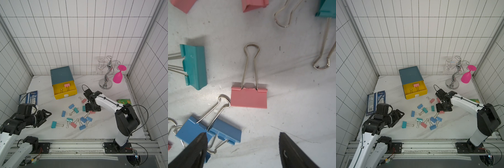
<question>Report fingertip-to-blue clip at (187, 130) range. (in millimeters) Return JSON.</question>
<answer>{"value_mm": 105}</answer>
